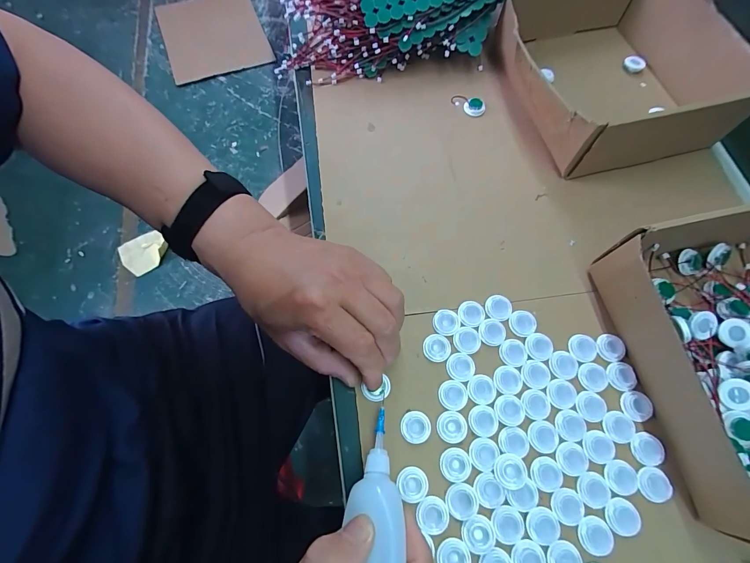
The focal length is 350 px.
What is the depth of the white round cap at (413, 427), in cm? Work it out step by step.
Edges: (415, 410), (415, 444)
Actual span ≈ 2.6 cm
Span in the image = 444 - 410 = 34 px
Depth = focal length * actual span / span in the image = 350 * 2.6 / 34 = 26.8 cm
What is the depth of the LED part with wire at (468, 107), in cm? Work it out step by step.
Edges: (451, 102), (486, 106)
Actual span ≈ 3.9 cm
Span in the image = sqrt((486 - 451)^2 + (106 - 102)^2) = 35 px
Depth = focal length * actual span / span in the image = 350 * 3.9 / 35 = 39.0 cm
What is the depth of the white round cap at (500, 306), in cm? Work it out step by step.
Edges: (484, 308), (512, 308)
Actual span ≈ 2.4 cm
Span in the image = 512 - 484 = 28 px
Depth = focal length * actual span / span in the image = 350 * 2.4 / 28 = 30.0 cm
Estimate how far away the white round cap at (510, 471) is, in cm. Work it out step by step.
Edges: (510, 453), (510, 490)
Actual span ≈ 2.6 cm
Span in the image = 490 - 453 = 37 px
Depth = focal length * actual span / span in the image = 350 * 2.6 / 37 = 24.6 cm
